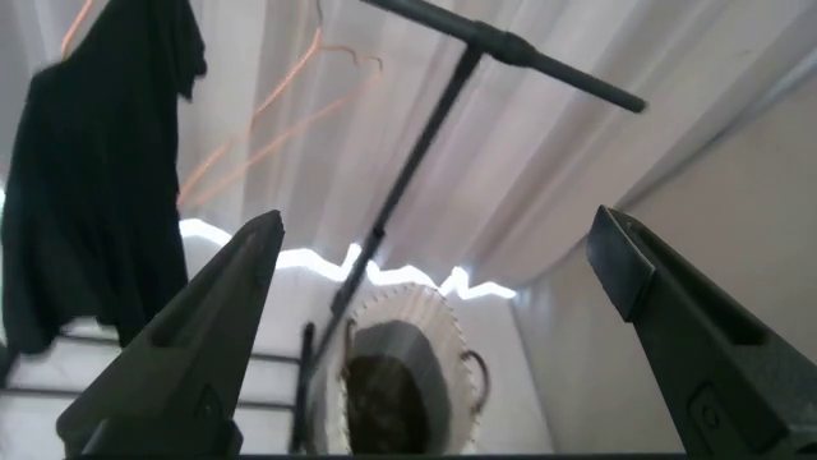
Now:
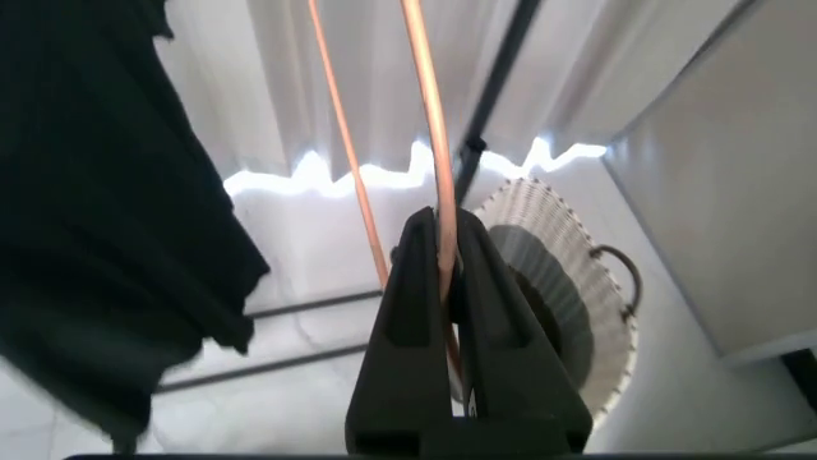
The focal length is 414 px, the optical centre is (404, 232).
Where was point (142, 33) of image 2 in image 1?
[175, 92]
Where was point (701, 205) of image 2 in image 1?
[574, 355]
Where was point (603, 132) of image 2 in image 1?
[512, 278]
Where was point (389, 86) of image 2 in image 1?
[345, 188]
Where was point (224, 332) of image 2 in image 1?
[133, 329]
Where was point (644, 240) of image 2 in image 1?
[528, 379]
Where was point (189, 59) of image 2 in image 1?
[193, 119]
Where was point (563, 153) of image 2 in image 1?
[477, 286]
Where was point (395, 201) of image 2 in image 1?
[320, 286]
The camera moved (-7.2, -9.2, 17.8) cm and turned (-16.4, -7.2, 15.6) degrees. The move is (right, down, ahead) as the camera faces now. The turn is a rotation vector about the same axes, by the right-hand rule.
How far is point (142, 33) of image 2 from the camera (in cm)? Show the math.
Match in image 1: (175, 92)
Lens distortion: small
Corrected for the turn = (175, 92) rotated by (16.4, 7.2, -15.6) degrees = (169, 27)
Parallax in x = 169 - 142 = 27 px
Pixels from centre = 169 - 404 = -235 px
Depth = (focal length * move right - pixels from centre * move ahead) / parallax = (414 * (-7.2) - (-235) * 17.8) / 27 = (-2980.8 - (-4183)) / 27 = 1202.2 / 27 = 44.5 cm
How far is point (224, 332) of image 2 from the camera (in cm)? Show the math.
Match in image 1: (133, 329)
Lens distortion: small
Corrected for the turn = (133, 329) rotated by (16.4, 7.2, -15.6) degrees = (228, 263)
Parallax in y = 263 - 332 = -69 px
Pixels from centre = 263 - 232 = 31 px
Depth = (focal length * move down - pixels from centre * move ahead) / parallax = (414 * (-9.2) - 31 * 17.8) / (-69) = (-3808.8 - 551.8) / (-69) = -4360.6 / (-69) = 63.2 cm
